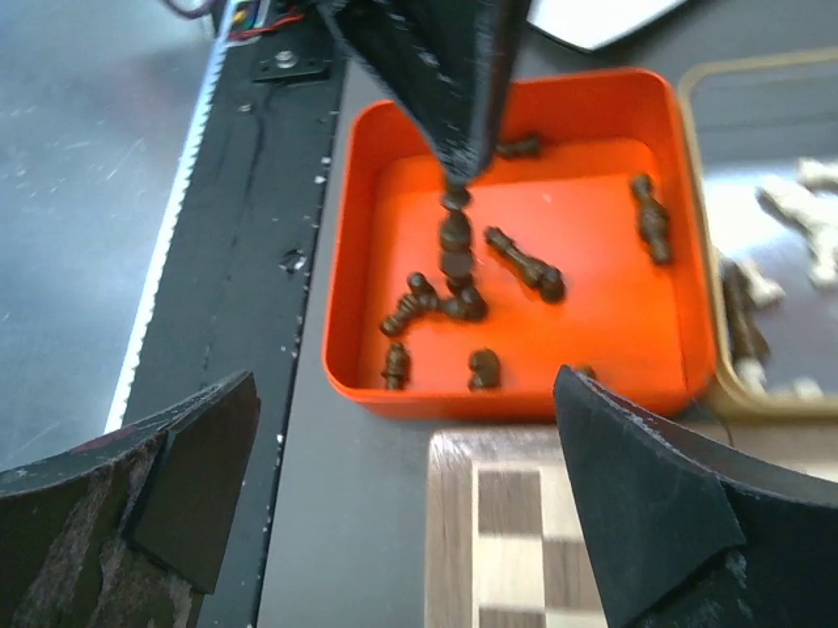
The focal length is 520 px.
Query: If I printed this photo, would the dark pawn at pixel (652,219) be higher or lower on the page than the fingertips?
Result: higher
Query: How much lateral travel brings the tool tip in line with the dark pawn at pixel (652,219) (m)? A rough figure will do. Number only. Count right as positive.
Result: 0.14
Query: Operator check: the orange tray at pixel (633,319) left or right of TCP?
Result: right
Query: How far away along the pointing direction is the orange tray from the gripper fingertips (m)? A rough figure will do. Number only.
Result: 0.10
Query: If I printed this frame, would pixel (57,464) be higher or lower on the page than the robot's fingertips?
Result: lower
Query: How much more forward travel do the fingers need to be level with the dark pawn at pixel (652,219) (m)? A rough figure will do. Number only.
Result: 0.15
